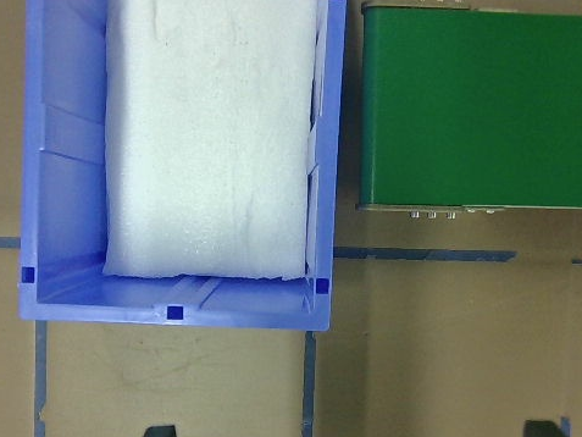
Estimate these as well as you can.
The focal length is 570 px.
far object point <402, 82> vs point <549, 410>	point <549, 410>
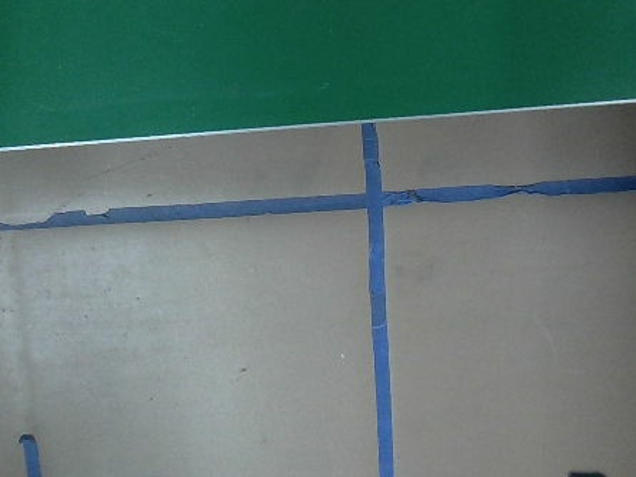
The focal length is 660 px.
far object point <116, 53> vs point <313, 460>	point <313, 460>
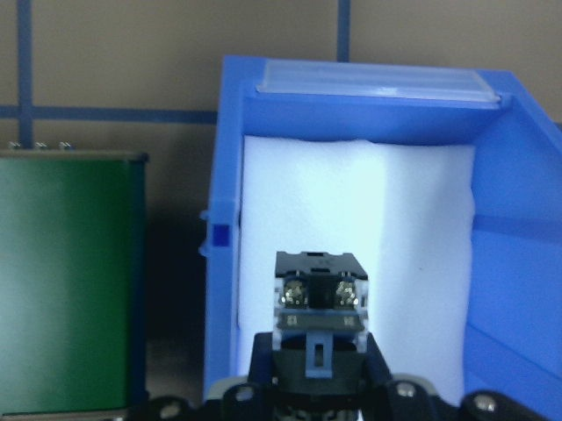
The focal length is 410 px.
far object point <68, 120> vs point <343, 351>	point <68, 120>
